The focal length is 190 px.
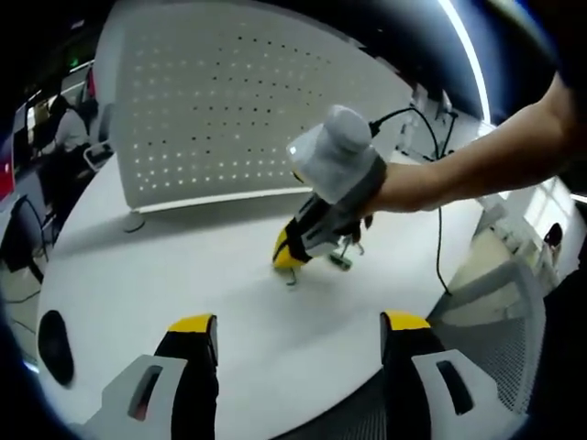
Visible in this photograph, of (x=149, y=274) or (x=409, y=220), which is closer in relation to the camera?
(x=149, y=274)

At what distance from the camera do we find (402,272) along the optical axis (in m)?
0.302

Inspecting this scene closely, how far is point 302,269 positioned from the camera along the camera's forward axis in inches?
10.62

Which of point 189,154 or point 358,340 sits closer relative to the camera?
point 358,340

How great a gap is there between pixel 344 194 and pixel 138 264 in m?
0.276

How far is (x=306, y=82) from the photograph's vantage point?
0.296 meters

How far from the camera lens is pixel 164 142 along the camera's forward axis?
9.49 inches

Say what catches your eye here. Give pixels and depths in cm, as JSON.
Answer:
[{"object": "upright perforated mounting plate", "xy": [238, 110], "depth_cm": 27.6}]

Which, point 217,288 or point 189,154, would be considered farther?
point 189,154

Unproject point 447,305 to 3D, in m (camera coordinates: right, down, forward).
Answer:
(0.267, 0.144, 0.247)

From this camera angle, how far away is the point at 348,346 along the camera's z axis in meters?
0.185

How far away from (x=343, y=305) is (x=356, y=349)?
63mm

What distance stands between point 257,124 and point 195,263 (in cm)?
25.1

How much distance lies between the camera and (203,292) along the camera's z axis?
204mm

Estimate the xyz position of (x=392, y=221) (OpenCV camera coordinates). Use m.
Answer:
(0.239, -0.008, 0.449)

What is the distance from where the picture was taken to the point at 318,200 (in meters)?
0.222

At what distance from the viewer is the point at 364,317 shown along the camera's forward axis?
0.725 feet

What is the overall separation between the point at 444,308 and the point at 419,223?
0.297m
